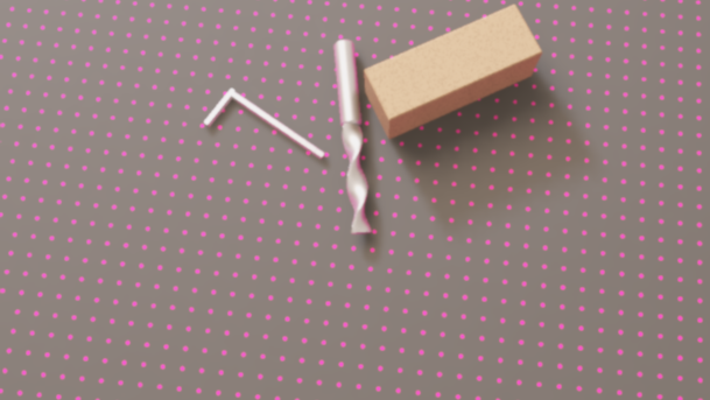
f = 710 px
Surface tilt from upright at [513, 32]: 90 deg
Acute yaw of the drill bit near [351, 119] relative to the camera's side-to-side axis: 85 deg
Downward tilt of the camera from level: 75 deg
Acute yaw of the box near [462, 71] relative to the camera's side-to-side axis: 25 deg
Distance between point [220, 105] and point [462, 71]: 15 cm
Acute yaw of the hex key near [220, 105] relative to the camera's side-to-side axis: 36 deg
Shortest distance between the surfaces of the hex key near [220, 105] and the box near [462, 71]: 4 cm
